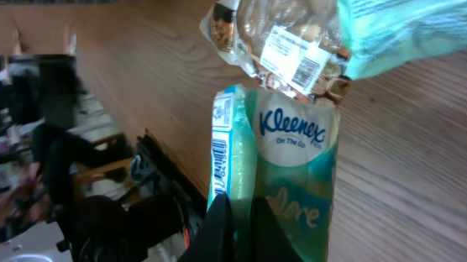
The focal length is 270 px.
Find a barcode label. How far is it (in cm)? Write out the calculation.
Position in the image: (220, 136)
Endpoints: (220, 132), (220, 193)
Size in the image = 193 - 132 = 61 px
Actual size ≈ 2.1 cm
Distance from the camera = focal length × actual size / size in the image = 270 × 2.1 / 61 = 9.3 cm
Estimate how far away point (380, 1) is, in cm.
15.7
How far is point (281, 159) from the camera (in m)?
0.10
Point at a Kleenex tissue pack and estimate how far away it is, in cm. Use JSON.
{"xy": [274, 132], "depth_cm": 9.7}
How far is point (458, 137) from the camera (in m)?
0.17
